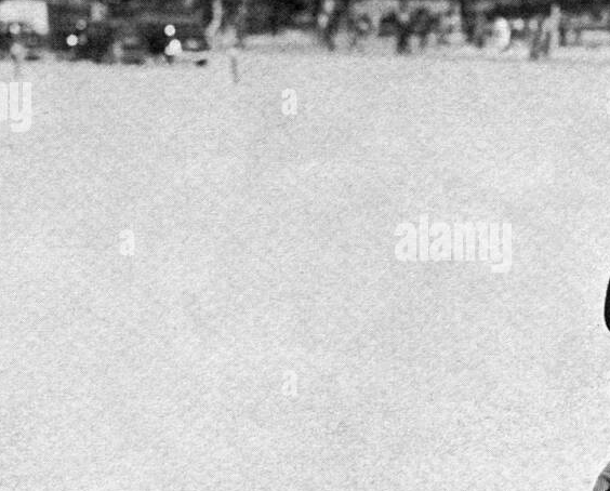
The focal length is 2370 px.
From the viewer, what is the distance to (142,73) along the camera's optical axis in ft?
130

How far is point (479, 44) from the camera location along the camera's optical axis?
48246mm

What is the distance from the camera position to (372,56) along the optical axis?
4484 cm

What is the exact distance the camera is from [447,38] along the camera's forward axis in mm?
49134

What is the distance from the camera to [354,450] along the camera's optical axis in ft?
26.3

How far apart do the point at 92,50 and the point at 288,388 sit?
128 feet

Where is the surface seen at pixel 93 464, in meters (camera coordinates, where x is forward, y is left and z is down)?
(7.92, 0.70, 0.73)

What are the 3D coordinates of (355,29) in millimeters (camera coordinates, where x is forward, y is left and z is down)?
(51512, -1091, -4674)

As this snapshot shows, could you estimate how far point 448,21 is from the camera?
50.1 metres

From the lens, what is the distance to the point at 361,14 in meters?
51.5

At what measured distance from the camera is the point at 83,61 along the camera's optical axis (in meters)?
46.9

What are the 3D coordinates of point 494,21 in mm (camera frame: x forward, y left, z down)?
(49205, -3938, -4662)

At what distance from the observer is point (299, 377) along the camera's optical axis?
30.5ft
